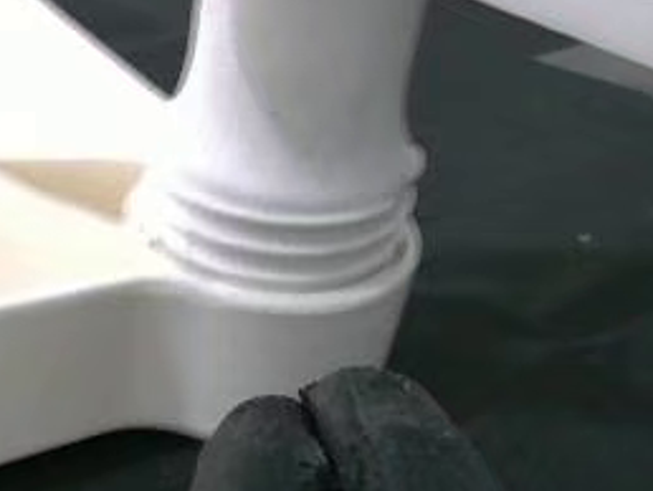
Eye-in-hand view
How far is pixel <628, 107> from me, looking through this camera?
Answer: 0.405 m
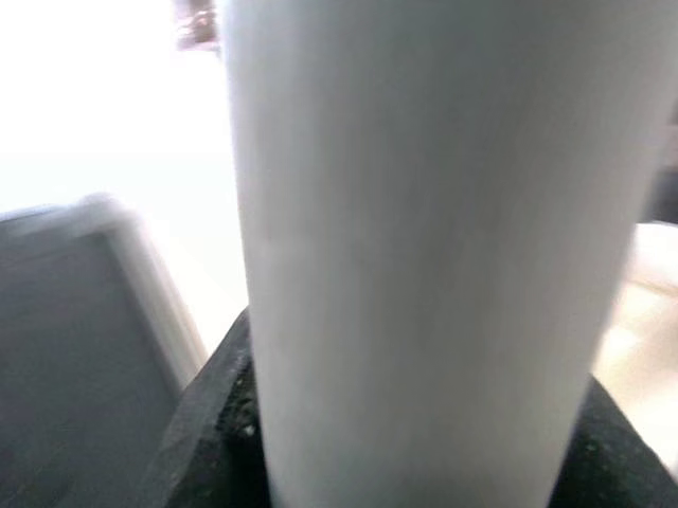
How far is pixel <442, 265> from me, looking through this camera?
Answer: 0.045 m
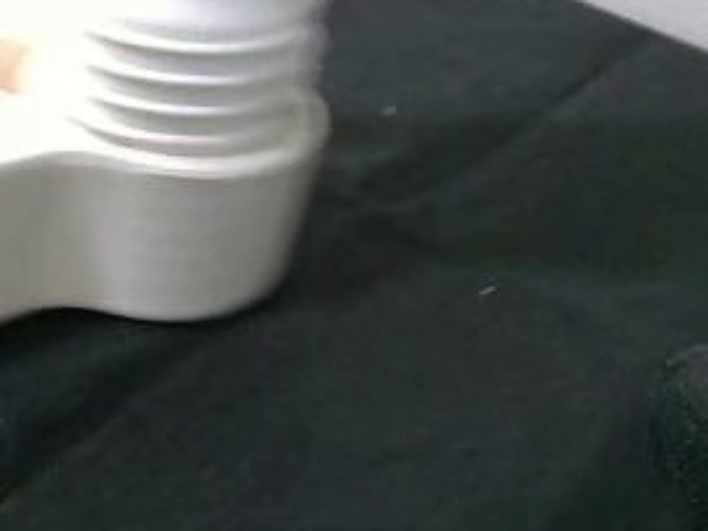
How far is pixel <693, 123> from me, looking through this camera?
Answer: 0.356 m
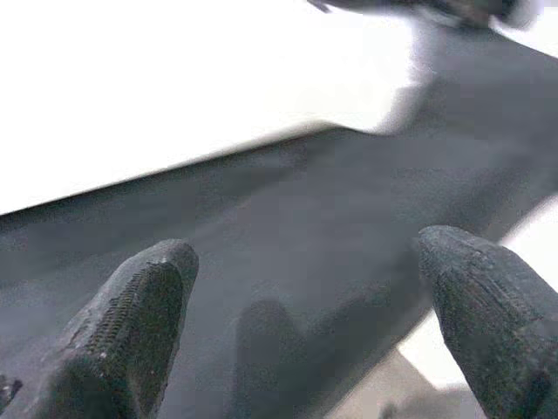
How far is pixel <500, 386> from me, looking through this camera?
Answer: 0.066 m
